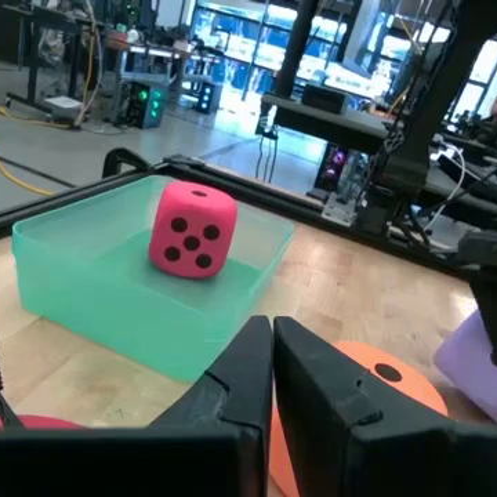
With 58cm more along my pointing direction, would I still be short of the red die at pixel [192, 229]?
No
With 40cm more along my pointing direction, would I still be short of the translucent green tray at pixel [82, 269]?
No
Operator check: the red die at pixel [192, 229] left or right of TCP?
Left
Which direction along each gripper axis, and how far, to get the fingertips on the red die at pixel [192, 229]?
4.9cm left, 7.5cm down and 33.1cm forward
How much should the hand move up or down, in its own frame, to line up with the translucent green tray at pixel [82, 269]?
6.5cm down
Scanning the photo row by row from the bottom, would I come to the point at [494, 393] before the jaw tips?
Yes
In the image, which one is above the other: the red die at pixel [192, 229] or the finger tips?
The red die at pixel [192, 229]
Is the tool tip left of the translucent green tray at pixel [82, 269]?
No
